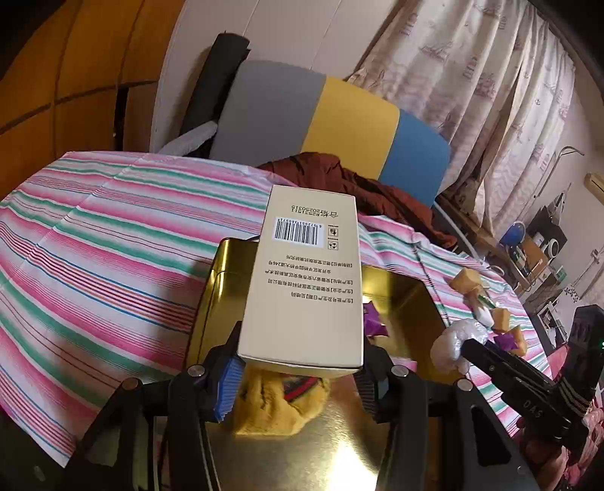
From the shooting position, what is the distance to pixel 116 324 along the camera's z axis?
0.558 feet

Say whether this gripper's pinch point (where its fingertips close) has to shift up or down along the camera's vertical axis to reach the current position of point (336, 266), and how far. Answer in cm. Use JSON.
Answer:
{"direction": "up", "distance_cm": 3.4}

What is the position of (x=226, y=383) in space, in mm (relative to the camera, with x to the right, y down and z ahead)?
(-26, 44, 75)

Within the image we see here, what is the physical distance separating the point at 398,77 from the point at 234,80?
2.660 ft

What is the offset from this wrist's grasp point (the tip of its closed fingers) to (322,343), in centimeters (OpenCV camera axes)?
(1.0, -0.4, -4.4)

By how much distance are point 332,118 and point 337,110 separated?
0.153ft

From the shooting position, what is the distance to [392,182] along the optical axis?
982 mm

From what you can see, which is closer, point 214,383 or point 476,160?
point 214,383

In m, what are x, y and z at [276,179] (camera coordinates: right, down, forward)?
(-0.045, -0.184, 0.482)

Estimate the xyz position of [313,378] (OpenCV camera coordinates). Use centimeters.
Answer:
(1.1, 7.7, 14.2)

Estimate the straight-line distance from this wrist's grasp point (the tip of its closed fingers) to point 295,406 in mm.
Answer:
61

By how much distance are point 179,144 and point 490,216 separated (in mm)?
1730

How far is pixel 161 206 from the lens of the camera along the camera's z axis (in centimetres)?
31.7

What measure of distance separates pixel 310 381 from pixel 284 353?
0.07 meters

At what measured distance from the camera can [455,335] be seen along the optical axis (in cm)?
16.7

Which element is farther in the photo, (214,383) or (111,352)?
(111,352)

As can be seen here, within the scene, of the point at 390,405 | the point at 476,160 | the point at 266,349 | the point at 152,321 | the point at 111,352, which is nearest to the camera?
the point at 390,405

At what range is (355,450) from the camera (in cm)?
15.5

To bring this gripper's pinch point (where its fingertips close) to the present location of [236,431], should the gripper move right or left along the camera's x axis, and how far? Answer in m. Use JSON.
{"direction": "left", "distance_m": 0.043}

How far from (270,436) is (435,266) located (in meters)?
0.50

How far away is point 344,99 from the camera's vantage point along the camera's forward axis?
793 millimetres

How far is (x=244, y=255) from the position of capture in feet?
0.82

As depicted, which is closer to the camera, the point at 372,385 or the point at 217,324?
the point at 372,385

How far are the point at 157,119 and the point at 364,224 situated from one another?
1.31m

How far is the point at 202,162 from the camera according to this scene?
1.495 feet

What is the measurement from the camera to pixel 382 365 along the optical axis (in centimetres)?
8.0

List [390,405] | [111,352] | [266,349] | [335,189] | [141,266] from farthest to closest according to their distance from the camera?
[335,189] → [141,266] → [111,352] → [266,349] → [390,405]
